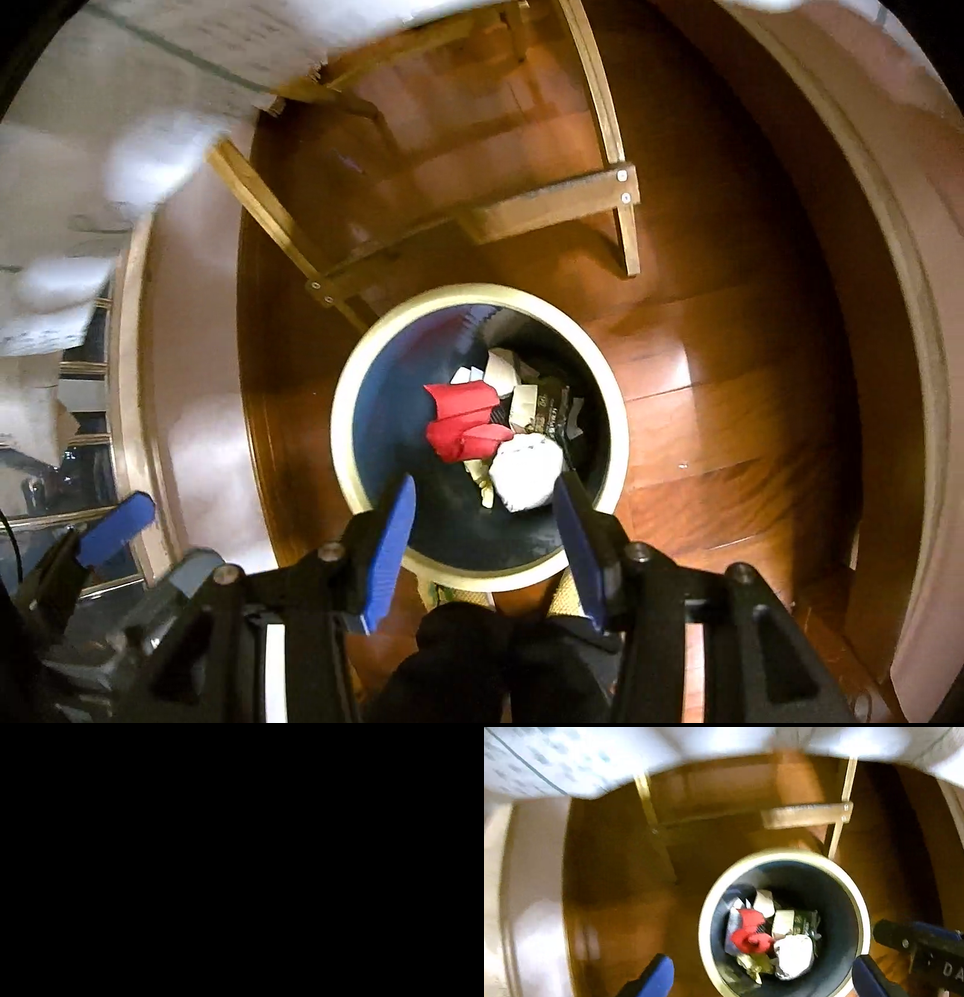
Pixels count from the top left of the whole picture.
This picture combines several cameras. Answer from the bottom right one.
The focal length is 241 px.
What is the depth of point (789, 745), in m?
0.108
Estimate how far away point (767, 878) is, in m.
0.416
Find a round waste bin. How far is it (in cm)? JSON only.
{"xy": [860, 917], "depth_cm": 32.2}
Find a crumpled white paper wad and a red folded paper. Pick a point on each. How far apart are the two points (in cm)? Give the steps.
Crumpled white paper wad: pixel (794, 954), depth ≈ 39.4 cm
Red folded paper: pixel (749, 936), depth ≈ 41.6 cm
Difference across the image ≈ 8.2 cm
Depth difference = 41.6 - 39.4 = 2.2 cm
Straight-line distance = √(difference across the image² + depth difference²) = √(8.2² + 2.2²) = 8.5 cm
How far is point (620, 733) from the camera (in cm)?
7.0
